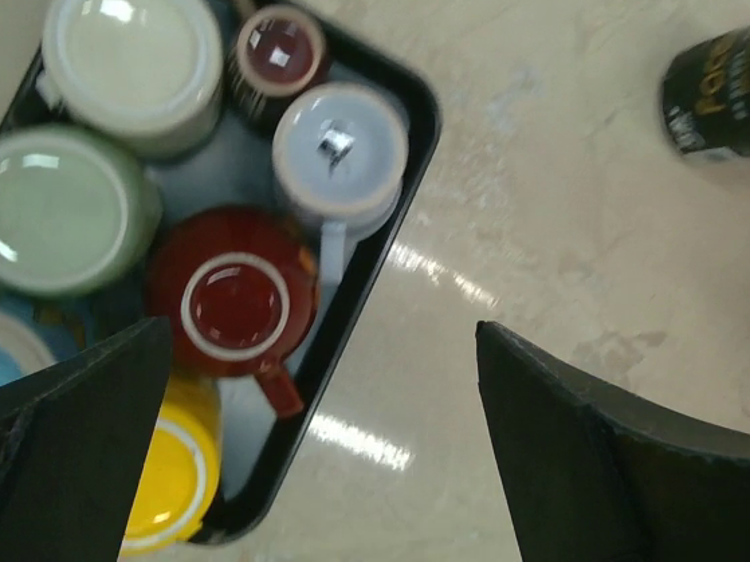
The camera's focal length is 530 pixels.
The side-to-side move that centers the gripper on the dark red mug at [232, 279] is 5 cm to the left.
To reach the yellow mug at [179, 480], the hand has to go left.
Between the black tray at [263, 441] and the handle at [332, 260], my fingertips are closest to the handle.
The sideways correction needed to align the end effector with the dark can at [715, 86] is 28 cm to the right.
